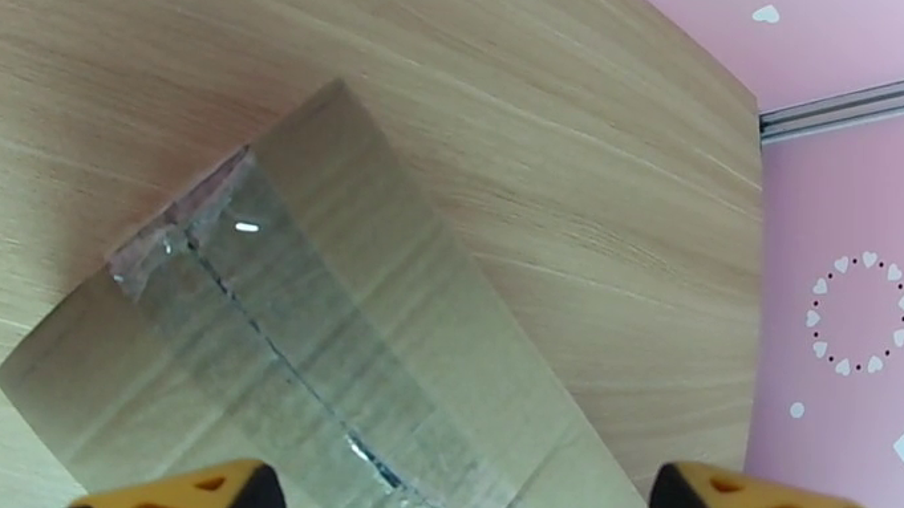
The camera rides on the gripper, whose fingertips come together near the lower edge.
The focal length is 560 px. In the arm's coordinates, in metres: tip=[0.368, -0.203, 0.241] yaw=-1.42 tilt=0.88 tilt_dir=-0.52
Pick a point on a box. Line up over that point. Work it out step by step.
Box: at (321, 361)
Where the gripper would land: (325, 426)
Error right in the picture ~ -0.001 m
Error up in the picture ~ 0.018 m
Picture right, in the arm's axes = (cos(yaw), sin(yaw)) = (cos(-1.42), sin(-1.42)) = (0.150, -0.989)
Picture up, in the arm's axes = (-sin(yaw), cos(yaw)) = (0.989, 0.150)
Move = error right * picture right + error up * picture up = -0.001 * (0.150, -0.989) + 0.018 * (0.989, 0.150) = (0.018, 0.004) m
Goal = tip + move = (0.368, -0.203) + (0.018, 0.004) = (0.386, -0.199) m
Distance to move = sqrt(0.018**2 + 0.004**2) = 0.018 m
Lined up already (within 0.02 m)? 0.018 < 0.02, so yes
